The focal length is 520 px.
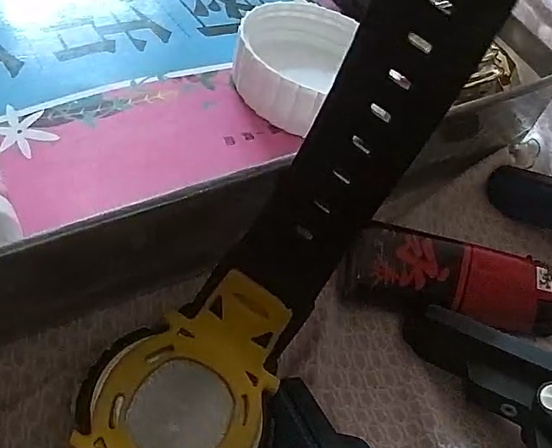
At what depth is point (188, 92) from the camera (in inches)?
5.85

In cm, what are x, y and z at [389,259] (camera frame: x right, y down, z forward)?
(3.1, 0.9, 14.0)

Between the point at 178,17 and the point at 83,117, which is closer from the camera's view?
the point at 83,117

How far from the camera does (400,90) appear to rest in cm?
7.3

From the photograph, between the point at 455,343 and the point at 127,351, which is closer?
the point at 127,351

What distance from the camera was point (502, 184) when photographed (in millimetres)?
172

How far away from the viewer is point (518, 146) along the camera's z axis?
0.19m

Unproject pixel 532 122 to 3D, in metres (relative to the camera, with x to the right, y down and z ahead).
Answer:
(0.105, -0.040, 0.189)

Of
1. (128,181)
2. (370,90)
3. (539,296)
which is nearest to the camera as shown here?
(370,90)

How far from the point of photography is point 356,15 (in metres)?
0.20

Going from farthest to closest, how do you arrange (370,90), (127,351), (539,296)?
(539,296) → (127,351) → (370,90)

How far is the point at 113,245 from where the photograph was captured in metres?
0.09

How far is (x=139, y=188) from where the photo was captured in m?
0.12

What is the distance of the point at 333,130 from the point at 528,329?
0.11 metres

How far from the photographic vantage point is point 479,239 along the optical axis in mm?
163

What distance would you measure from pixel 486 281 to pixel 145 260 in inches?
4.05

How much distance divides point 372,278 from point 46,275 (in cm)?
8.4

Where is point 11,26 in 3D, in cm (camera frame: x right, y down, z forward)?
(-8.4, -6.8, 14.9)

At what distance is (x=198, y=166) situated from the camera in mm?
133

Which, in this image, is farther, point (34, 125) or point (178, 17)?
point (178, 17)

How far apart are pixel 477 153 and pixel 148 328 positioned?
4.80 inches

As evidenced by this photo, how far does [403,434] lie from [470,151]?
0.09 metres
